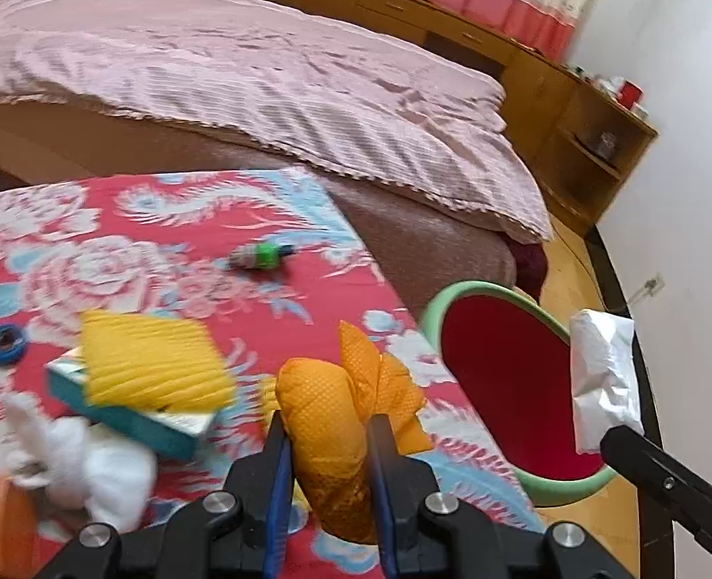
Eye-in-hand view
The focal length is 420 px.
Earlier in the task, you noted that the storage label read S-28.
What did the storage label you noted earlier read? S-28
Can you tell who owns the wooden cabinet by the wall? No, the photo can't show that
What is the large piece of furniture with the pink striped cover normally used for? Sleeping on
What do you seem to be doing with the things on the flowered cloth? Clearing them away
Looking at this photo, would you say the orange wrapper located at (342, 412) is nearer to the camera than the yellow packet located at (153, 361)? Return a boolean. True
